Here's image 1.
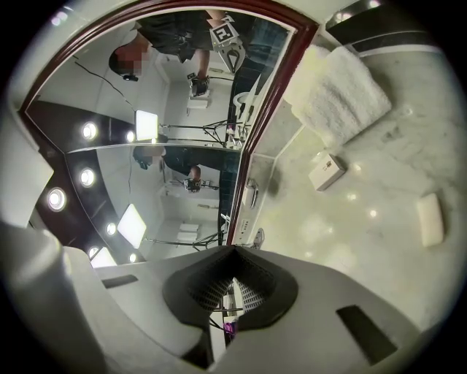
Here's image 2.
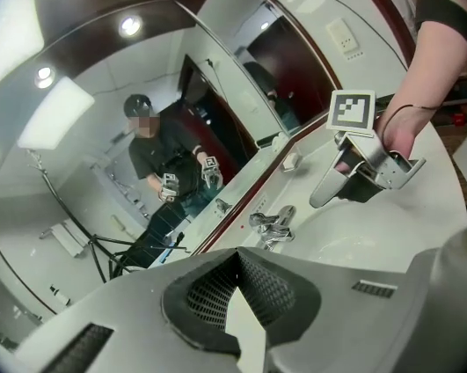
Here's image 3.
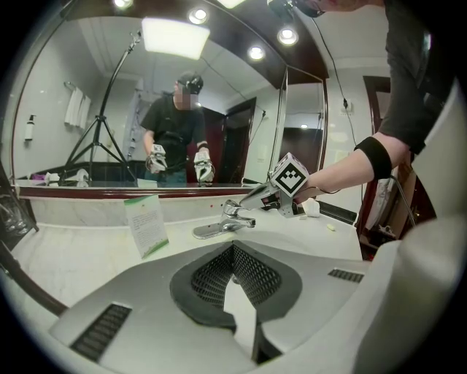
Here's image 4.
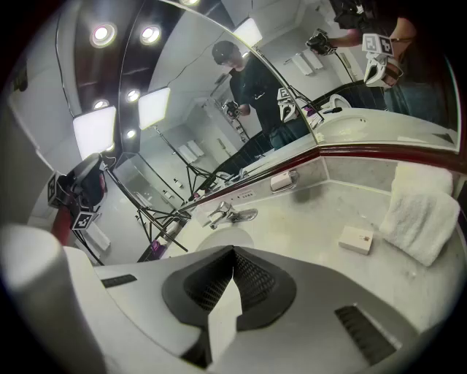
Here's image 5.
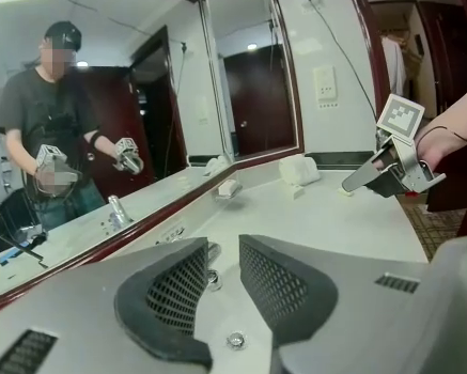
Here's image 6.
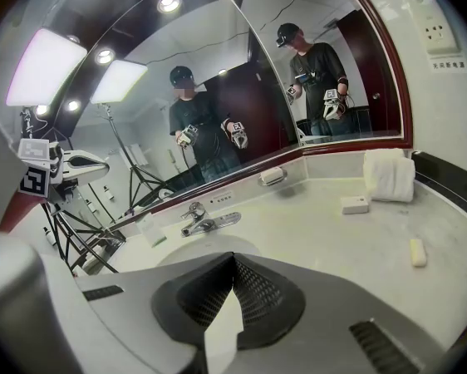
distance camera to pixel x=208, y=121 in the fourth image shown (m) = 1.81
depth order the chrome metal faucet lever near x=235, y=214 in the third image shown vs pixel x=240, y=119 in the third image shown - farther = pixel x=240, y=119 in the third image shown
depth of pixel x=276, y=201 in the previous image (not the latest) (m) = 0.61
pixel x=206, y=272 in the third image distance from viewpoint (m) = 0.07
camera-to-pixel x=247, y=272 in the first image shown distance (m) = 0.08
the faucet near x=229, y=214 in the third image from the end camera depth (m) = 0.52
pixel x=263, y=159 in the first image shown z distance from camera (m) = 0.39
